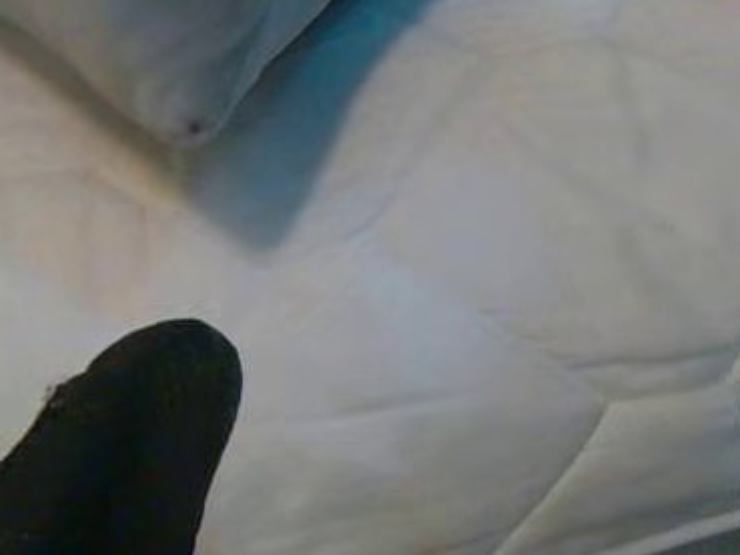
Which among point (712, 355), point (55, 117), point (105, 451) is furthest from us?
point (55, 117)

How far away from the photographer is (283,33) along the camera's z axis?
0.243m

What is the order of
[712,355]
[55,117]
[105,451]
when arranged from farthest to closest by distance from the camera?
[55,117] → [712,355] → [105,451]

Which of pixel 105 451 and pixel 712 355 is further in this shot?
pixel 712 355

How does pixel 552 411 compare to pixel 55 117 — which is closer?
pixel 552 411

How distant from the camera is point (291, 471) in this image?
0.792 feet

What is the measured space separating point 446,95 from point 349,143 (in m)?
0.036

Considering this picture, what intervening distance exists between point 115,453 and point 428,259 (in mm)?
186

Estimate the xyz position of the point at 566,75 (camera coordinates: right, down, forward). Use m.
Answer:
(0.065, -0.067, 0.268)

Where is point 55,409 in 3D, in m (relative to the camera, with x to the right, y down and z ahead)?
(-0.029, 0.012, 0.078)

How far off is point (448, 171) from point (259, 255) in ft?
0.214

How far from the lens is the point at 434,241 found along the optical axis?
0.253m

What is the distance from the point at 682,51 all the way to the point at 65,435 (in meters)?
0.247

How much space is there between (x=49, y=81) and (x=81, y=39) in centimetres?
10.5

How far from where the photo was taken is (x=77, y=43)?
21.6cm

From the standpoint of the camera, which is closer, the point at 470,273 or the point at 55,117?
the point at 470,273

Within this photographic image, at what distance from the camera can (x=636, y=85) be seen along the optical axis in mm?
262

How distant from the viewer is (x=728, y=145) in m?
0.250

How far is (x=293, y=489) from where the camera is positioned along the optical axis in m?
0.241

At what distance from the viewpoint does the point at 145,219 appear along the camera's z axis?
10.68 inches

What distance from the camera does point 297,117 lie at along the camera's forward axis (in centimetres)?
27.9

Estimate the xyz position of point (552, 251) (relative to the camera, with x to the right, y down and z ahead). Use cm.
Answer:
(5.6, -0.8, 24.8)

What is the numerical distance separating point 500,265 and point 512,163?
0.114 ft
